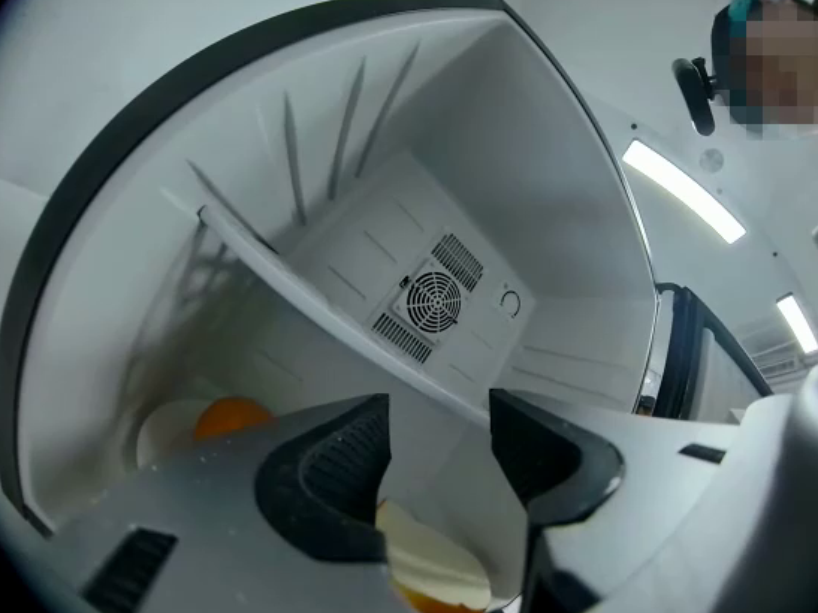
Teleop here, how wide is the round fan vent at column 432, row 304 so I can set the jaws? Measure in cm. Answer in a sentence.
A gripper closing on the round fan vent at column 432, row 304 needs an opening of about 7.3 centimeters.
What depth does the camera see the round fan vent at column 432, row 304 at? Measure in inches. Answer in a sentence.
Measured from the camera, the round fan vent at column 432, row 304 is 11.3 inches away.
